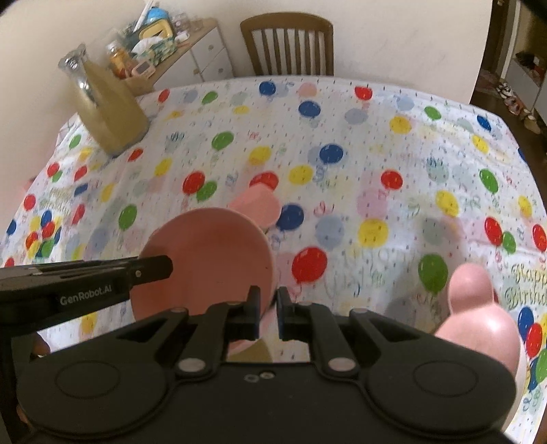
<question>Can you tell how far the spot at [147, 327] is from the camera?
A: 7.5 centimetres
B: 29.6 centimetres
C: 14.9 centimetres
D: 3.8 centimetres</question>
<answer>A</answer>
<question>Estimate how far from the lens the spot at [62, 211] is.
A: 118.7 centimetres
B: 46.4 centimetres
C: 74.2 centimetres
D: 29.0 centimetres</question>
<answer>B</answer>
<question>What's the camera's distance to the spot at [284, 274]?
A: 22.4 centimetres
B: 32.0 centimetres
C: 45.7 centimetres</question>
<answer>B</answer>
